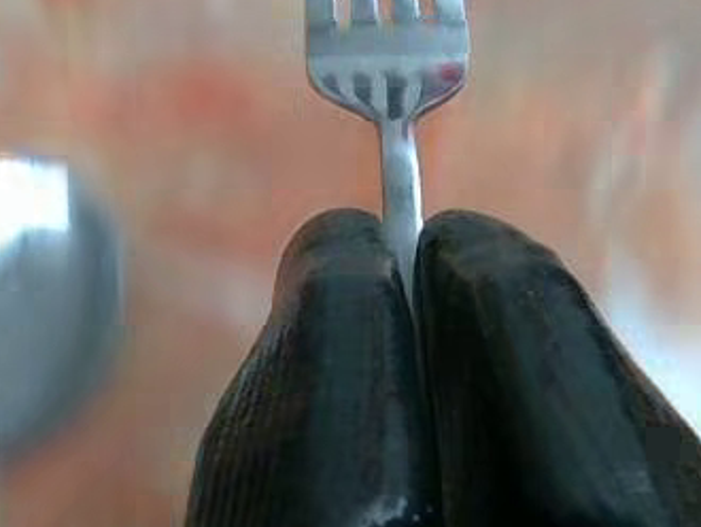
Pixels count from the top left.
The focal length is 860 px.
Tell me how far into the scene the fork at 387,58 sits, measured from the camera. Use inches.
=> 4.8 inches
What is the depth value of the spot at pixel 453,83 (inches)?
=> 4.8 inches
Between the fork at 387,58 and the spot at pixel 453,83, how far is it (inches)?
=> 0.4 inches
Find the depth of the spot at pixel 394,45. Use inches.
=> 4.8 inches
